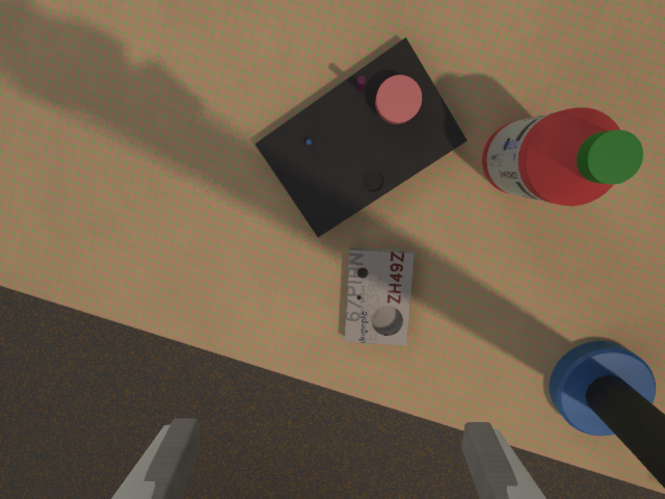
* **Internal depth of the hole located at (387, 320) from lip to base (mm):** 13 mm
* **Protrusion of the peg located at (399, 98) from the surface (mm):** 19 mm
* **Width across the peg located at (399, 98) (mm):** 37 mm
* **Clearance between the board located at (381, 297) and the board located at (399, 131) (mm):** 25 mm
